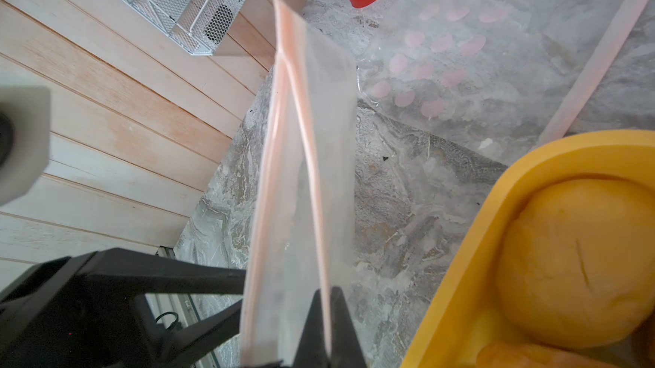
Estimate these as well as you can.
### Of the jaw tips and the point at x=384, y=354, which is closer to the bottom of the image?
The point at x=384, y=354 is nearer the bottom of the image than the jaw tips.

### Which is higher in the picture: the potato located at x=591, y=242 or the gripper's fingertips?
In the picture, the potato located at x=591, y=242 appears higher than the gripper's fingertips.

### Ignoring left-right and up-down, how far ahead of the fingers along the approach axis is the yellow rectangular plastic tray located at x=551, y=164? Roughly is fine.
6 cm more.

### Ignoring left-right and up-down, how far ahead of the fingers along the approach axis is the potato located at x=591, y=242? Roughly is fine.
3 cm more.

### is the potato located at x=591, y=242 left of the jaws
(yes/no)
no

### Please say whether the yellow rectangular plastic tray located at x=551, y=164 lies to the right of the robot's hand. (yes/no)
yes

